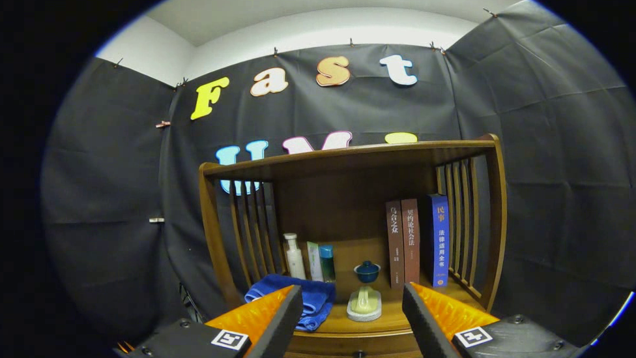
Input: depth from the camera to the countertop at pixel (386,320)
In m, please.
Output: 0.318
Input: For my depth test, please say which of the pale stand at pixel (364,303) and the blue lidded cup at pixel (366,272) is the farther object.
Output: blue lidded cup
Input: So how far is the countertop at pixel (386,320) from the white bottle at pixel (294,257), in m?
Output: 0.319
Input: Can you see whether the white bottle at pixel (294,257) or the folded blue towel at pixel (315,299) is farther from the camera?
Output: white bottle
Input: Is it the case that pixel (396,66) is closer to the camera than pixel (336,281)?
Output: No
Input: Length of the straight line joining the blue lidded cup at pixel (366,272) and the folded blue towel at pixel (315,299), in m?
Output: 0.193
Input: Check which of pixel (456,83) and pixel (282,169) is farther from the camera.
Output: pixel (456,83)
